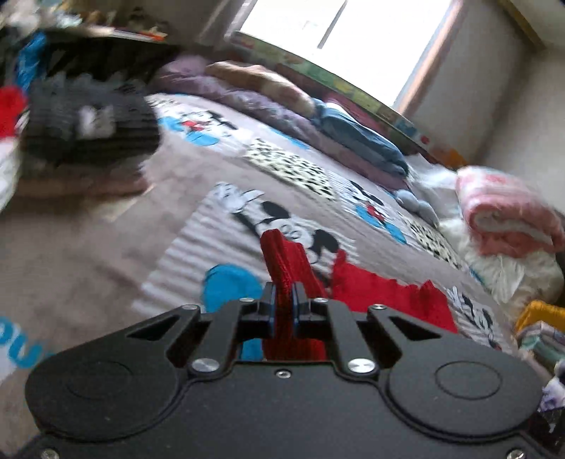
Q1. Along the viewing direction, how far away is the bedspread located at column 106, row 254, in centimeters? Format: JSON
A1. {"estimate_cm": 22.7}

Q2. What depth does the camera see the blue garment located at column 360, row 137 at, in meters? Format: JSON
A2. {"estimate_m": 1.205}

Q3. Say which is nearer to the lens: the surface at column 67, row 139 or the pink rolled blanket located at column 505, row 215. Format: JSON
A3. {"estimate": "surface at column 67, row 139"}

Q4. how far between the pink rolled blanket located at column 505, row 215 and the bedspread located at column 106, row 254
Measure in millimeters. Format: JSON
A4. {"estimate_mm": 1248}

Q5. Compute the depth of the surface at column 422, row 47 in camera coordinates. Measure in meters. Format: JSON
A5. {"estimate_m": 1.378}

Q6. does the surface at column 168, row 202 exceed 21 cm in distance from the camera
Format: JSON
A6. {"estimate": true}

